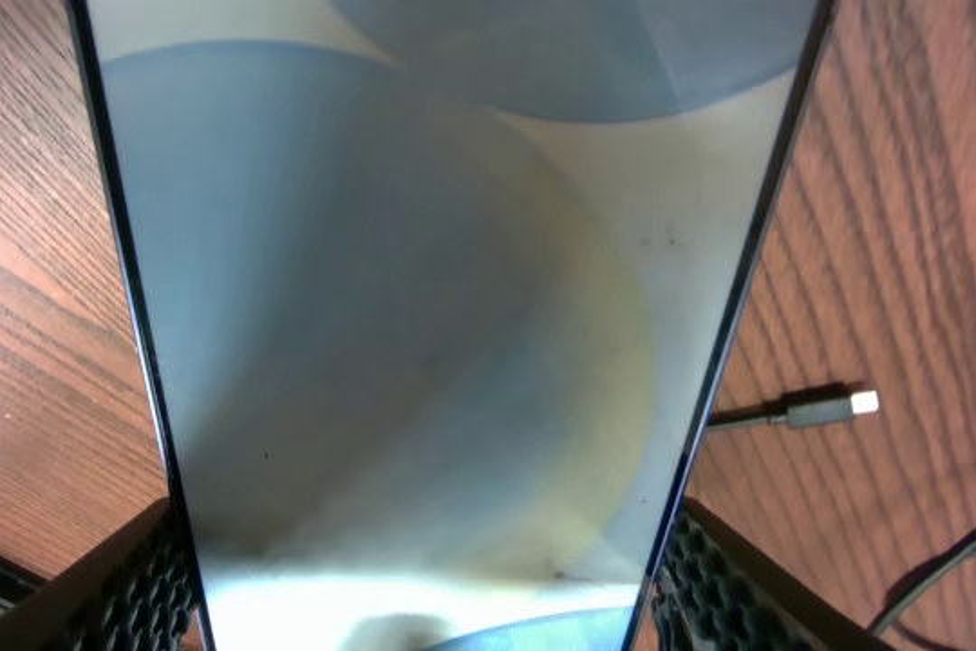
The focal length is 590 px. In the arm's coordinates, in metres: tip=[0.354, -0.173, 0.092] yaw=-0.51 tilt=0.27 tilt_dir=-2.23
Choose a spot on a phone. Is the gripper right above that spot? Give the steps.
Phone: at (443, 188)
Where the gripper would land: (400, 534)
Error right in the picture ≈ 0.004 m
Error up in the picture ≈ 0.056 m
Picture right, in the arm's axes = (cos(yaw), sin(yaw)) = (cos(-0.51), sin(-0.51)) = (0.873, -0.488)
Picture up, in the arm's axes = (-sin(yaw), cos(yaw)) = (0.488, 0.873)
Move = error right * picture right + error up * picture up = 0.004 * (0.873, -0.488) + 0.056 * (0.488, 0.873) = (0.031, 0.047) m
Goal = tip + move = (0.354, -0.173) + (0.031, 0.047) = (0.385, -0.126) m
Length of the move = sqrt(0.031^2 + 0.047^2) = 0.056 m
Lined up (within 0.02 m)? 0.056 >= 0.02, so no
